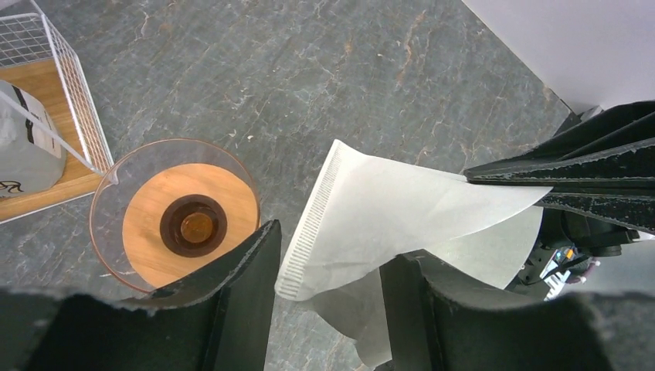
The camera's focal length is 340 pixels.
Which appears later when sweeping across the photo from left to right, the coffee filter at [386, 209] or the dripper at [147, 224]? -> the coffee filter
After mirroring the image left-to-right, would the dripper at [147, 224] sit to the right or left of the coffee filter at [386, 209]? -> right
